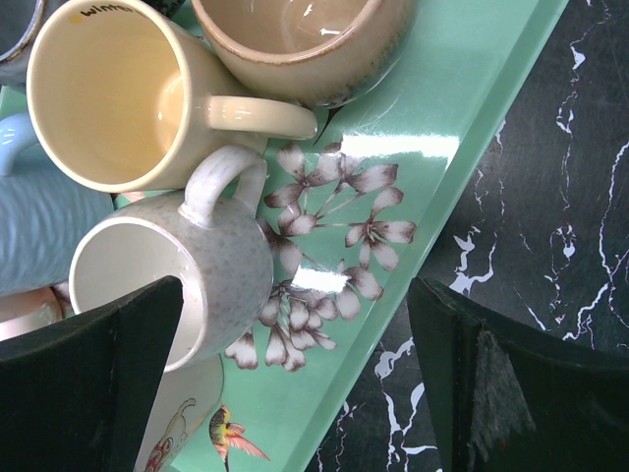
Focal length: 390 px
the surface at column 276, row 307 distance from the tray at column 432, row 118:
155mm
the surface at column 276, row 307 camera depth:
263mm
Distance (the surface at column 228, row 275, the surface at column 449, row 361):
112mm
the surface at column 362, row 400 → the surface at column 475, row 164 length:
171mm
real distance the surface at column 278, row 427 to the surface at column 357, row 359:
85mm
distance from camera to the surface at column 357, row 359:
250mm
